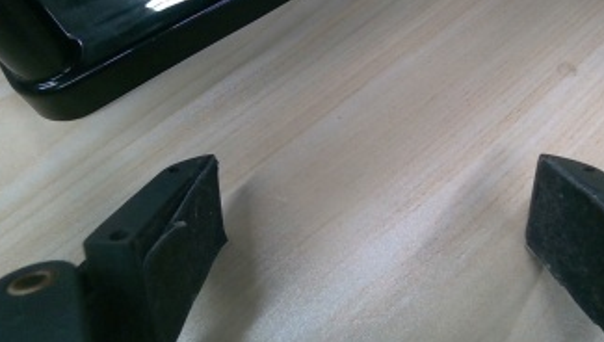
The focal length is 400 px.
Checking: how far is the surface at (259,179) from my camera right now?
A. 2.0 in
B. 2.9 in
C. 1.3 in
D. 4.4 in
D
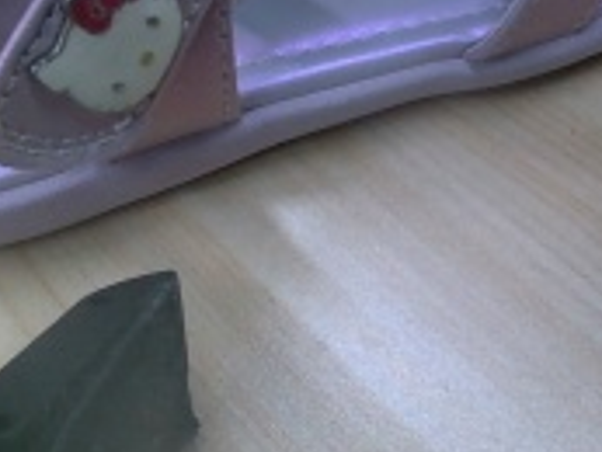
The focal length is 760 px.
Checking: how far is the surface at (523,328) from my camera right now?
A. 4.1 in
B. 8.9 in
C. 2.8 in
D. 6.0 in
A
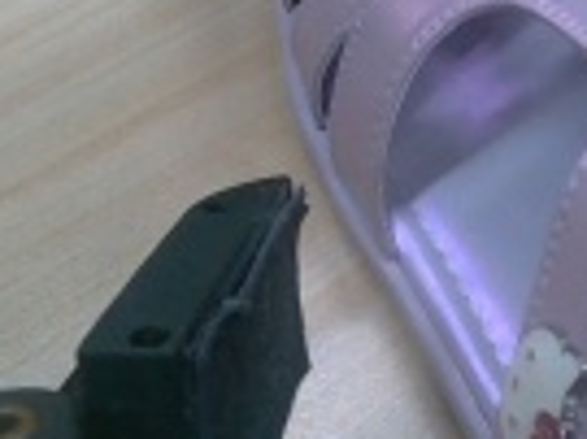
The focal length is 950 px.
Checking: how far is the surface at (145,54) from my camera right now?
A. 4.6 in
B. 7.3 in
B
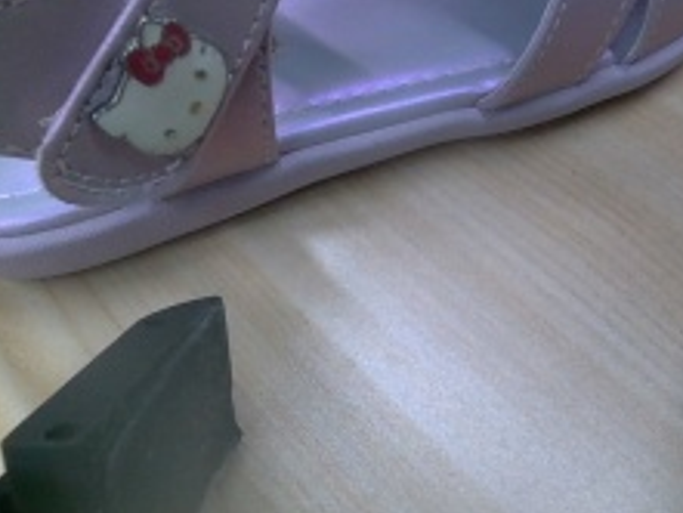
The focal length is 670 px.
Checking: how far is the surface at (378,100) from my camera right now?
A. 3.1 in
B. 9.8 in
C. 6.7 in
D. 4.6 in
D
